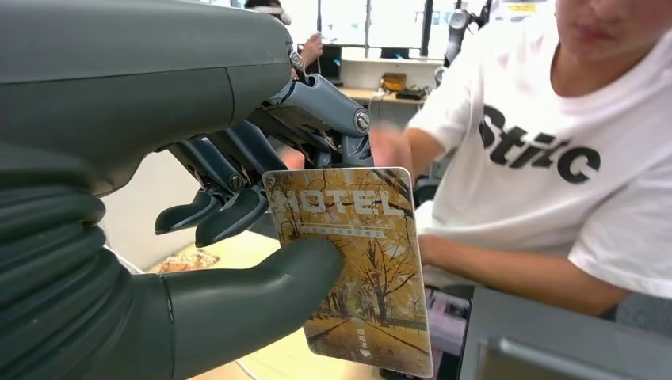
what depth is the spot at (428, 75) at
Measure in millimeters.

2533

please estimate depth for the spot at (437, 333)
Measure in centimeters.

39.3

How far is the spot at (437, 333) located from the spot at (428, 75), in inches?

96.2

